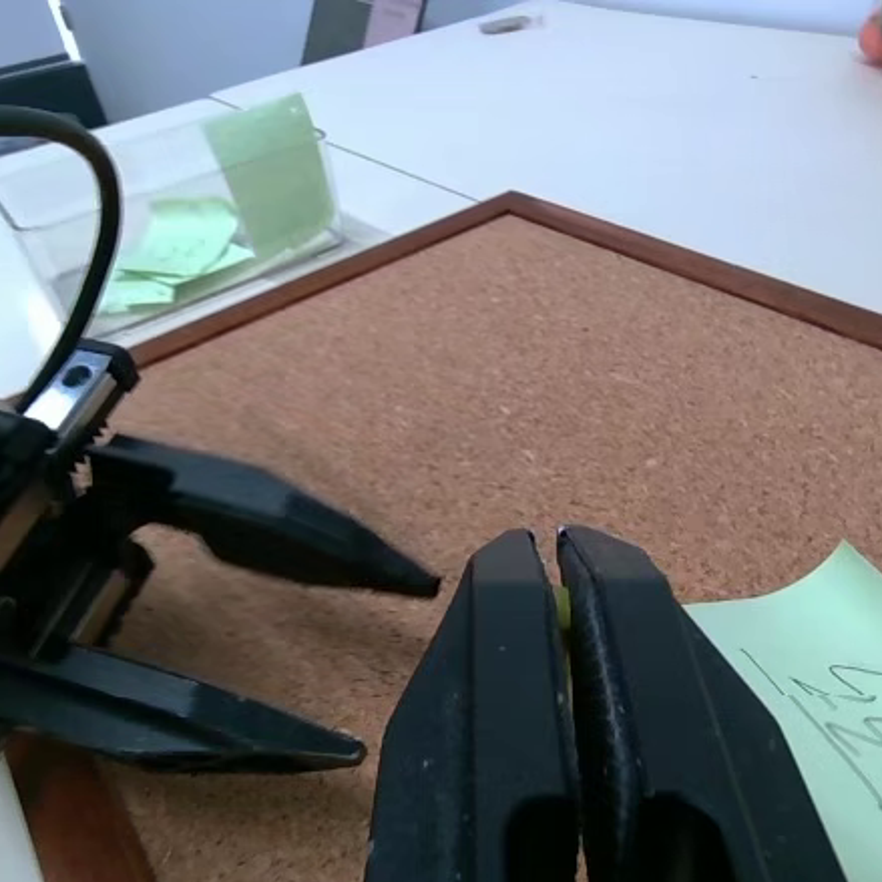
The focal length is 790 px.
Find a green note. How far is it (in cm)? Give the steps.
Pixel: (266, 145)
Opposite edges: (231, 193), (321, 157)
Apparent size = √((321 - 231)² + (193 - 157)²) = 97 px
Actual size ≈ 4.6 cm
Distance from the camera = focal length · actual size / apparent size = 790 · 4.6 / 97 = 37.5 cm
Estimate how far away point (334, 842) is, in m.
0.151
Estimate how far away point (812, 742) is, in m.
0.141
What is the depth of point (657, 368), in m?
0.261
